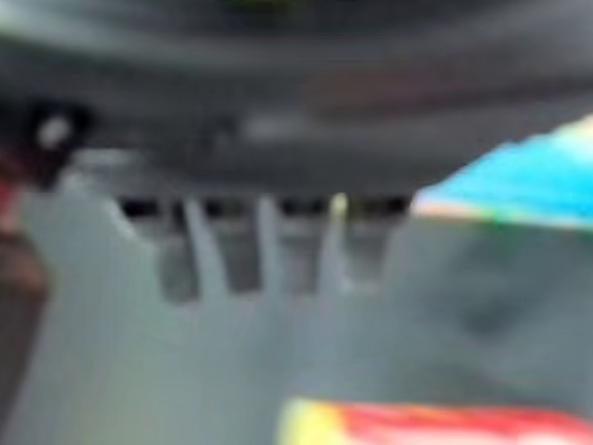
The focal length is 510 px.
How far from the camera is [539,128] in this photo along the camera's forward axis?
0.203 ft

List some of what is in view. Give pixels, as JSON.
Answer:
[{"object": "blue can", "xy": [590, 179]}]

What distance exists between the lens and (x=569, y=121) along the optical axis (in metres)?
0.061

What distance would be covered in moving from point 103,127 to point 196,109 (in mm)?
12

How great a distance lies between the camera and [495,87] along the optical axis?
5.5 cm

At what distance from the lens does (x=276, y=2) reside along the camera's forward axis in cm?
4.9

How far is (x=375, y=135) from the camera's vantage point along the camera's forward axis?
0.207ft

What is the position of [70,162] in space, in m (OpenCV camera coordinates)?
(-0.028, -0.007, 0.066)

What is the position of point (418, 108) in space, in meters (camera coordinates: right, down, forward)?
(0.013, -0.012, 0.058)

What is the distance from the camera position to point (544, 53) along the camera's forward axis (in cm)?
5.2

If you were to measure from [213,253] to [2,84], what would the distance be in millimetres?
374

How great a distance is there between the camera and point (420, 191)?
0.083m

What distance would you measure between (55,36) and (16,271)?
5.4 cm

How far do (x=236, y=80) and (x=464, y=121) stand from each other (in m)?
0.026

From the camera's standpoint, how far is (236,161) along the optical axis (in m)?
0.068
